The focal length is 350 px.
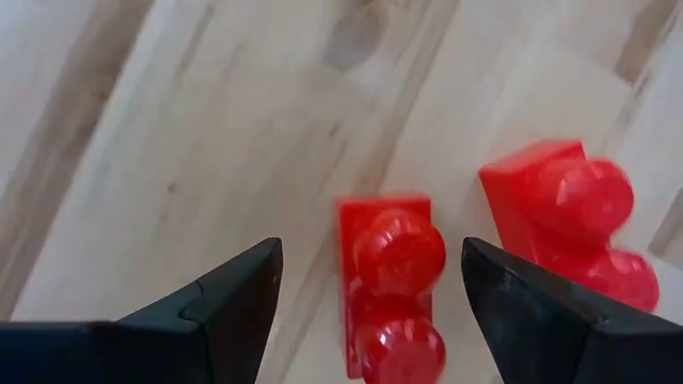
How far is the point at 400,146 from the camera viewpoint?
13.1 centimetres

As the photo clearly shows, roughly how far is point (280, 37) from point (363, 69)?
32 mm

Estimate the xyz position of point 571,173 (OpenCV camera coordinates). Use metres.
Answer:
(0.071, -0.007, 0.107)

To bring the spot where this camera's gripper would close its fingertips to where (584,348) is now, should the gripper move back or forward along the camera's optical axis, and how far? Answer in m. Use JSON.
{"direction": "back", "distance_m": 0.050}

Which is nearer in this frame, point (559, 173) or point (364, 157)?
point (559, 173)

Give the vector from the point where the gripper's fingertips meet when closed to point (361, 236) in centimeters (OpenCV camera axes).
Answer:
(-0.5, -0.6, -0.3)

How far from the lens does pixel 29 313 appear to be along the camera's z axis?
12.1 cm

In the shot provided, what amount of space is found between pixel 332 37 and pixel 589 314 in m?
0.111

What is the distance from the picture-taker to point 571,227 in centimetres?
10.8

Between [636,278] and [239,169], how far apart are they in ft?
0.452

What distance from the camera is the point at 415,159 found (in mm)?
133

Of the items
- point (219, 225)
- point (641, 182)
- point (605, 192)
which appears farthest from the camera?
point (641, 182)

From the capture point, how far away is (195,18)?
0.117 metres

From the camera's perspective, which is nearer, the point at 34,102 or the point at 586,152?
the point at 34,102

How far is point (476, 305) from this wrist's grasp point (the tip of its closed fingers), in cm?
3.2

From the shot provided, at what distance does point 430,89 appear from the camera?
130 mm

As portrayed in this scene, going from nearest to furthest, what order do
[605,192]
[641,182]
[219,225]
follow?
1. [605,192]
2. [219,225]
3. [641,182]

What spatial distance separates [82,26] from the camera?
11.3cm

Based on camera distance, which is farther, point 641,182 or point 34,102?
point 641,182

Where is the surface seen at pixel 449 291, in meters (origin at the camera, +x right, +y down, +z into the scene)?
(0.043, 0.040, 0.141)

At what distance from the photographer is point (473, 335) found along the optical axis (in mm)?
145

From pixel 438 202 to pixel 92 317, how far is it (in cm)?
13.5

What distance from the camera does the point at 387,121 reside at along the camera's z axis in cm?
13.0

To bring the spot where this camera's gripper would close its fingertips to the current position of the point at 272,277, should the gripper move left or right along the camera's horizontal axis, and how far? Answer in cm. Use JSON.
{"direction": "left", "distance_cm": 3.0}

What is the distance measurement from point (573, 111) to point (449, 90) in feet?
0.176

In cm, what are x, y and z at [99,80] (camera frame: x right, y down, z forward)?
(-8.2, -3.9, 11.6)

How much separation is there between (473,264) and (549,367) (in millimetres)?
33
